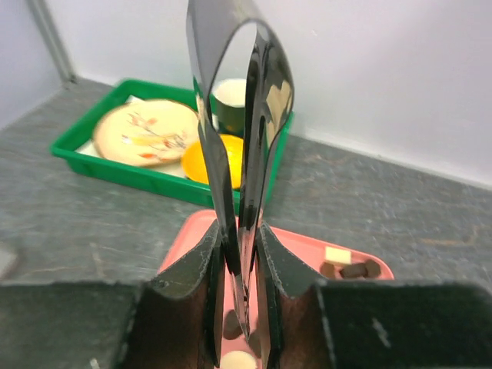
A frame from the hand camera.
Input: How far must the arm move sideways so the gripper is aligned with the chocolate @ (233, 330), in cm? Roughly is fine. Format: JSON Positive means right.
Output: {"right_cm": -1}
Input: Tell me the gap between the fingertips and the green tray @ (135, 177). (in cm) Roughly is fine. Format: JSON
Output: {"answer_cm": 37}
